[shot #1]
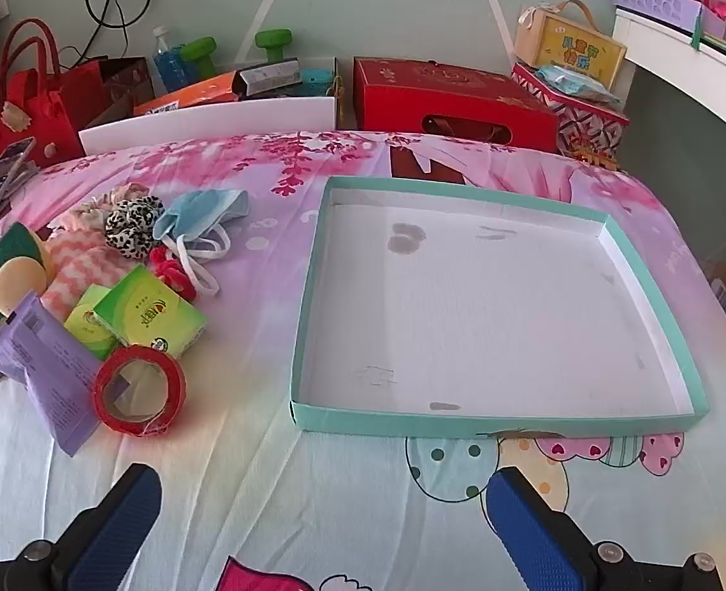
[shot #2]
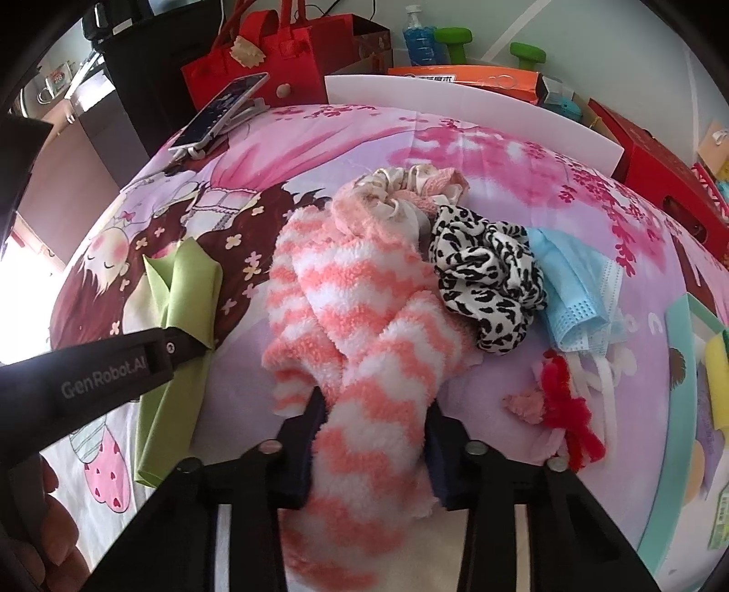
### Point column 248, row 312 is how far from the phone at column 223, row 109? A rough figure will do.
The distance is about 31 cm.

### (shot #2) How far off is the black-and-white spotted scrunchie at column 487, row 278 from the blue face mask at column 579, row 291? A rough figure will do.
That's roughly 5 cm.

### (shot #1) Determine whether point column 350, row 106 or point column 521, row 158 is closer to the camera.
Closer: point column 521, row 158

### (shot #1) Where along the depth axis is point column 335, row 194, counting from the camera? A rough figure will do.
I'd estimate 36 cm.

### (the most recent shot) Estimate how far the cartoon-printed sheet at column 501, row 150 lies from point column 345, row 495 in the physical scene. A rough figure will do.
approx 29 cm

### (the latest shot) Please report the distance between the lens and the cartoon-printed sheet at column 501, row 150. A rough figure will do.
Roughly 21 cm from the viewpoint.

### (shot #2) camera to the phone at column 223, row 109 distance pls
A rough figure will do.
Estimated at 25 cm.

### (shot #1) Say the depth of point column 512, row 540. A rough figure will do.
Looks like 8 cm.

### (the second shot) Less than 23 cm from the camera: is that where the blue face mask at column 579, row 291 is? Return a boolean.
true

